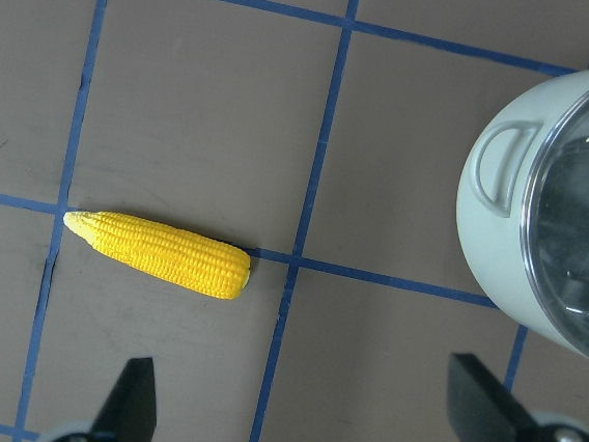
<question>From this camera angle, which side of the lid at [555, 214] should you search to find the corn at [207, 266]: right or left?</question>
<answer>left</answer>
<question>Seen from the camera, to align the gripper with the lid at [555, 214], should I move the lid at [555, 214] right or left?</question>
<answer>left</answer>
<question>For the slowest grab of the pot at [523, 192], should the gripper parked at the right or left edge of the picture be used?</question>
<answer>left</answer>
